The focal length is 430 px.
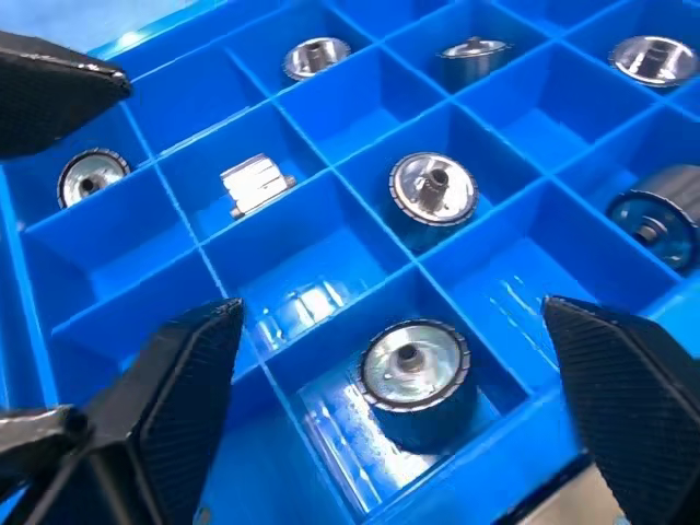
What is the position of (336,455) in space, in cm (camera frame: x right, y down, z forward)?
(-0.2, 6.5, 14.5)

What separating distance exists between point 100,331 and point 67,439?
106 millimetres

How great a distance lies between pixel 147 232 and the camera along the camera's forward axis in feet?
0.645

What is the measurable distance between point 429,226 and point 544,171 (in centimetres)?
4.4

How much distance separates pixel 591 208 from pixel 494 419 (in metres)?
0.077

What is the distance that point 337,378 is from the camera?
15.7cm

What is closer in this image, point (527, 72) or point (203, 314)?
point (203, 314)

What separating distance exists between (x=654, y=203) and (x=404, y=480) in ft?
0.405

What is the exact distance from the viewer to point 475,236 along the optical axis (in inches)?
5.95

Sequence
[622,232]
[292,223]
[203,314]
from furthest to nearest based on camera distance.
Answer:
[292,223] > [622,232] > [203,314]

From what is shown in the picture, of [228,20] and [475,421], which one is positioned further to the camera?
[228,20]

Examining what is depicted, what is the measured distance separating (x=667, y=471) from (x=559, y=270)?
11.5 cm

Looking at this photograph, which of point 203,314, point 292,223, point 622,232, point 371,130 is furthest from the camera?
point 371,130

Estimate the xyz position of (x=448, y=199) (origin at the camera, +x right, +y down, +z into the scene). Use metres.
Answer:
(0.041, -0.024, 0.166)

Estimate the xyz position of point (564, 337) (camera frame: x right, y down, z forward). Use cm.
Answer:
(4.7, 1.6, 9.2)

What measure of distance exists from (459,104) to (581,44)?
0.073 m

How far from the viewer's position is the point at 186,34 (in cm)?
20.3

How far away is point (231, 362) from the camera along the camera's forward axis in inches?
3.62

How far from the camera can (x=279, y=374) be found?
0.139 m

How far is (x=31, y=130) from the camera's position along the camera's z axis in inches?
3.85

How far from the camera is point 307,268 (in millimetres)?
183

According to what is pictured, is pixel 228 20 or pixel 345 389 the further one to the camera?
pixel 228 20

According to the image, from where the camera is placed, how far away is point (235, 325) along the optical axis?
9.7 centimetres
